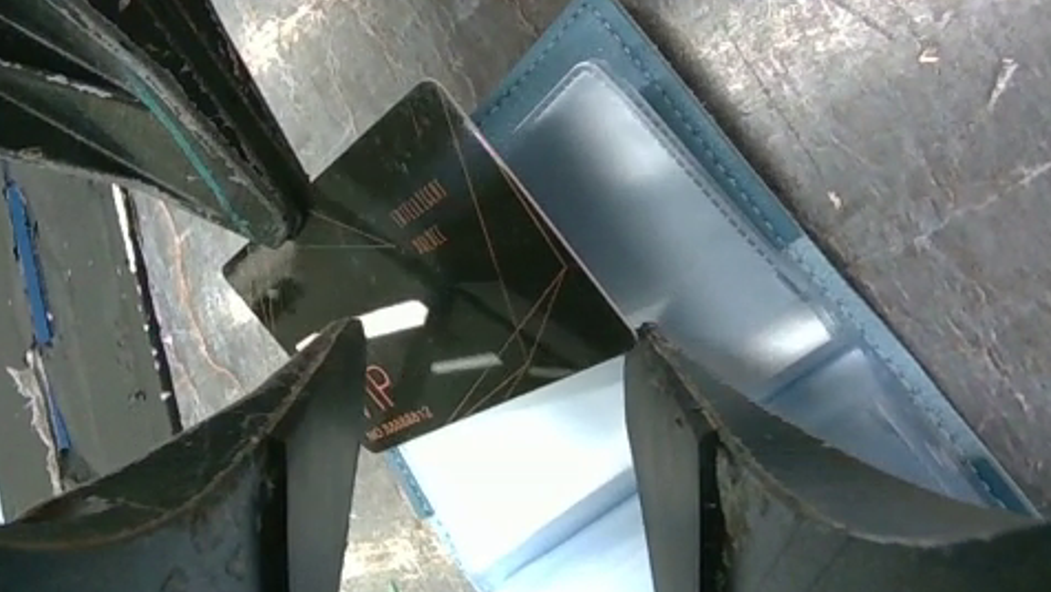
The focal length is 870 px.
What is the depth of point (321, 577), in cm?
10.9
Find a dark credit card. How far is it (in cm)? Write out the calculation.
Position in the image: (427, 246)
Edges: (326, 172), (507, 398)
Apparent size = √((507 − 326)² + (398 − 172)²) = 290 px
True size ≈ 5.2 cm
Depth = focal length × true size ÷ apparent size = 870 × 5.2 ÷ 290 = 15.6 cm
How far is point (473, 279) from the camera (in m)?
0.148
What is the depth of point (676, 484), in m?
0.102
